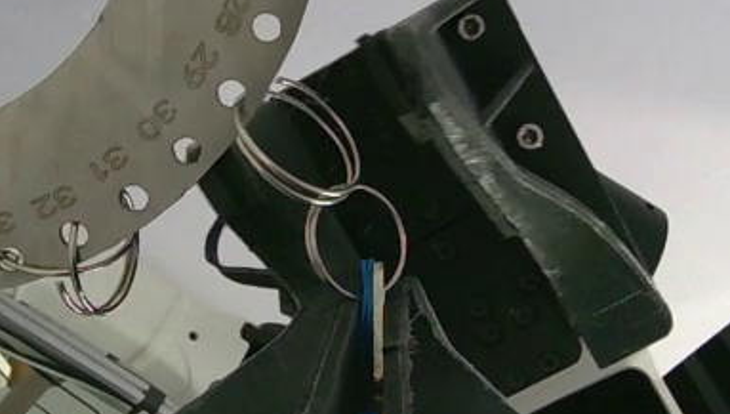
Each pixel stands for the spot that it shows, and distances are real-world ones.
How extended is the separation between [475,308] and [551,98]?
0.059 meters

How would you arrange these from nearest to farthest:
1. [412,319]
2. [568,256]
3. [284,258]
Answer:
1. [412,319]
2. [284,258]
3. [568,256]

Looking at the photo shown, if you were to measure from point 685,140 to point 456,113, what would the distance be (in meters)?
0.782

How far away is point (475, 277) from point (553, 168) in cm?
3.5

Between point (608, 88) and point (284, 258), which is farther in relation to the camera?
point (608, 88)

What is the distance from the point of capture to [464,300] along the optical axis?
216 mm

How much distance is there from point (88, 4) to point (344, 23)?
0.244 metres

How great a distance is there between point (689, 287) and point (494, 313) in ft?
2.574

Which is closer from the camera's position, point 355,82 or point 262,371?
point 262,371

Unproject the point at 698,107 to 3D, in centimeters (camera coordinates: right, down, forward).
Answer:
(34.7, -10.3, 83.8)

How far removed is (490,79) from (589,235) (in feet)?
0.142

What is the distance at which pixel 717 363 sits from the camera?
265.3 cm

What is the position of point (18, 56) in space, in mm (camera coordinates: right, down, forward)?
(-336, -146, 814)

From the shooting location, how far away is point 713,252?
909mm

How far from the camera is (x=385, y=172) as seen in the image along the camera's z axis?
0.679ft

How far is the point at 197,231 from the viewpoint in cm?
85.7

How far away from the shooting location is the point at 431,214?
0.688ft

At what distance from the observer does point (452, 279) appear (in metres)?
0.214

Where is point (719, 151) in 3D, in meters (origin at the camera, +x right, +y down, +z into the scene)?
(0.378, -0.059, 0.859)

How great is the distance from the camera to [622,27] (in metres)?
0.803

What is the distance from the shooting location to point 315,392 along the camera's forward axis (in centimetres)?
9.0

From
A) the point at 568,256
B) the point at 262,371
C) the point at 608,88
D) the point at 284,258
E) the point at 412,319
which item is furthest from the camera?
the point at 608,88

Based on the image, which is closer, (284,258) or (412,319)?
(412,319)
